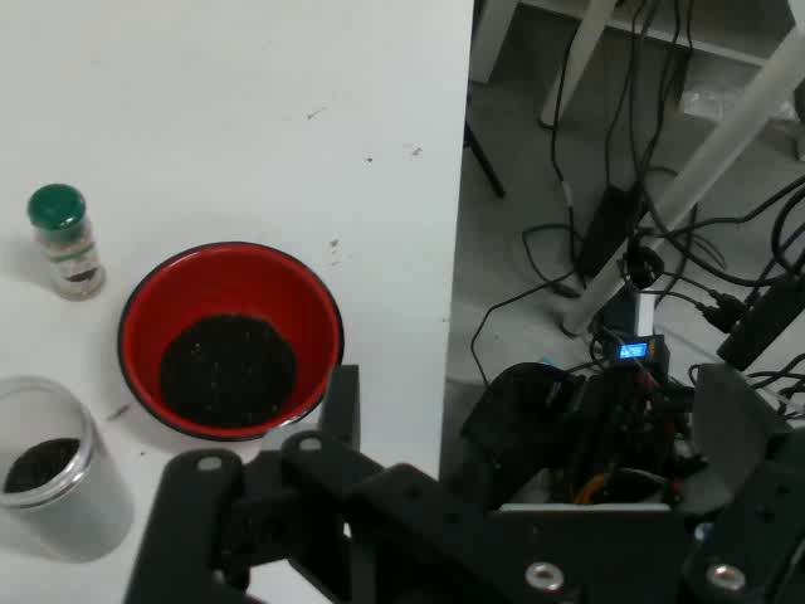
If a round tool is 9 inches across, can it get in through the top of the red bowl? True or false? False.
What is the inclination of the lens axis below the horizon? Around 61°.
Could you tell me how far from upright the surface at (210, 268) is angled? Around 21°.
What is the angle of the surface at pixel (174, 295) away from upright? Around 21°.
